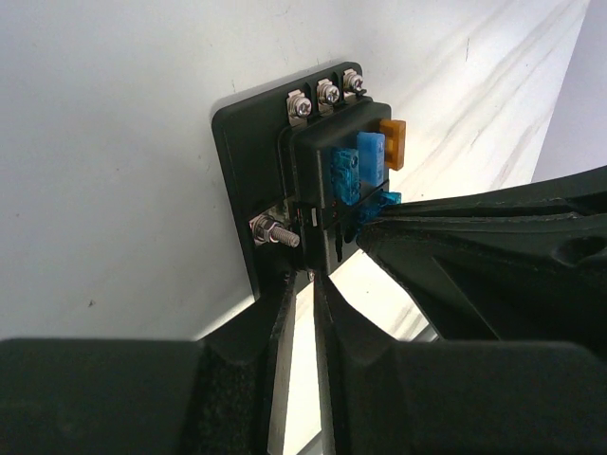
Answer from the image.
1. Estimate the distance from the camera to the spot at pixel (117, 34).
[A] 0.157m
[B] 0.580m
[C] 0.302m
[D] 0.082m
D
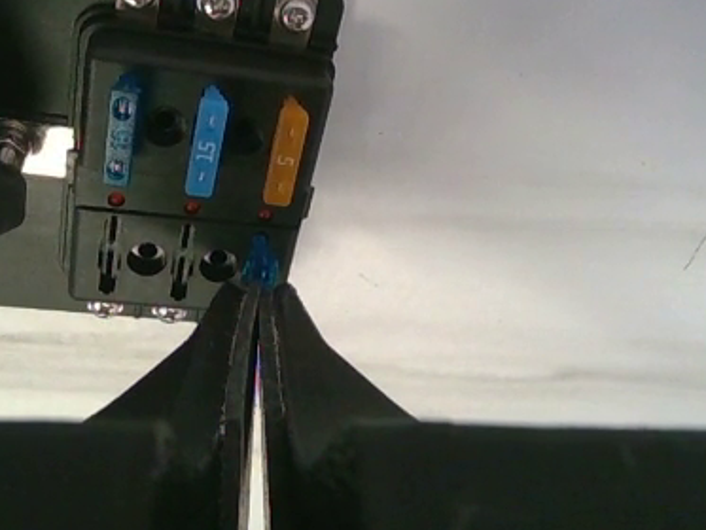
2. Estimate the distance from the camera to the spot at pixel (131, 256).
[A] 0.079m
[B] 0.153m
B
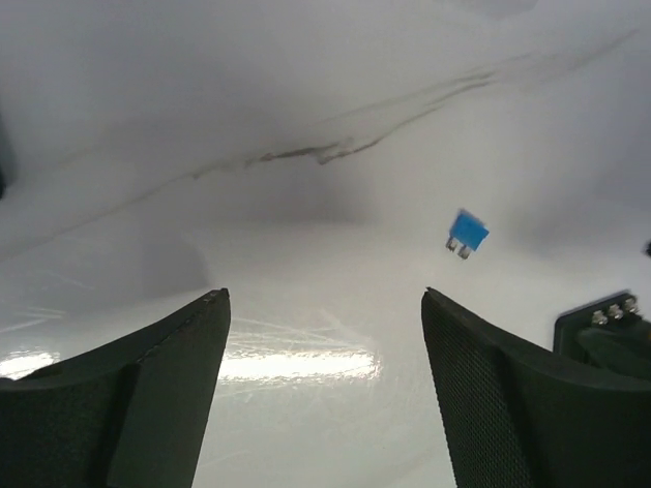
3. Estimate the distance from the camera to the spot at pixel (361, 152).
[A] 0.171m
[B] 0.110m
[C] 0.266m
A
